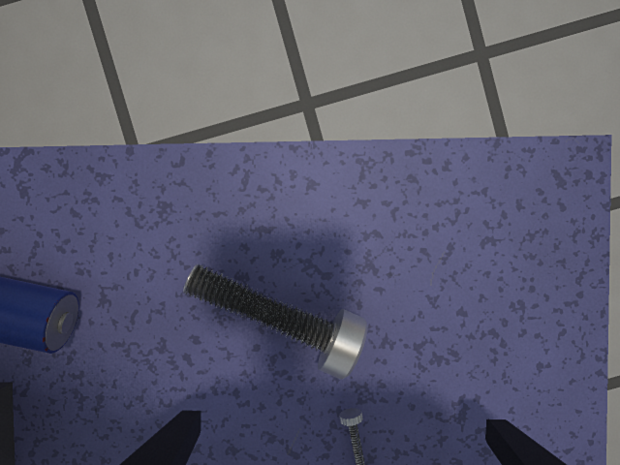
Q: Tell me how far into the scene point [290, 60] sits, measured from the camera. [metres] Answer in a sentence.
A: The camera sees point [290, 60] at a depth of 0.137 metres.
Q: Along the viewing direction, how far away is the bolt at [352, 420] (metres)? Answer in a sentence.
A: From the viewpoint of this photo, the bolt at [352, 420] is 0.136 metres away.
Q: Length of the straight line joining the bolt at [352, 420] and point [432, 245] (metres)? Answer in a sentence.
A: The direct distance between the bolt at [352, 420] and point [432, 245] works out to 0.059 metres.
